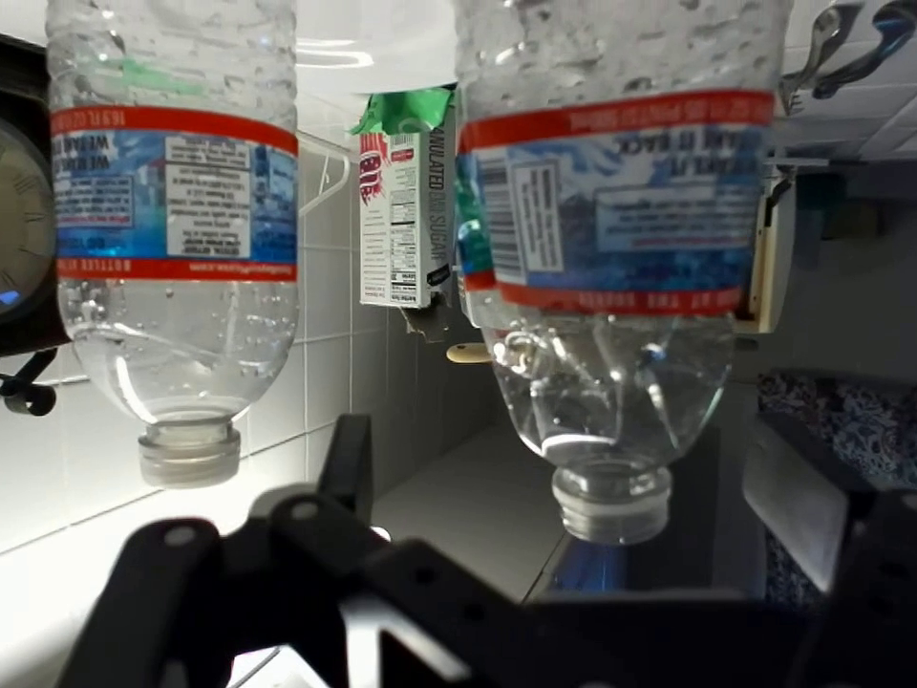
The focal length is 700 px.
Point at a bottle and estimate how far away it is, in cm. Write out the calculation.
Pixel: (169, 70)
Edges: (58, 244), (296, 241)
Size in pixels = √((296 - 58)² + (244 - 241)²) = 238 px
True size ≈ 6.0 cm
Distance = focal length × true size / size in pixels = 700 × 6.0 / 238 = 17.6 cm
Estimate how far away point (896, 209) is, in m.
1.254
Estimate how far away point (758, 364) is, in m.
1.403
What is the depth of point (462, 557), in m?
0.896
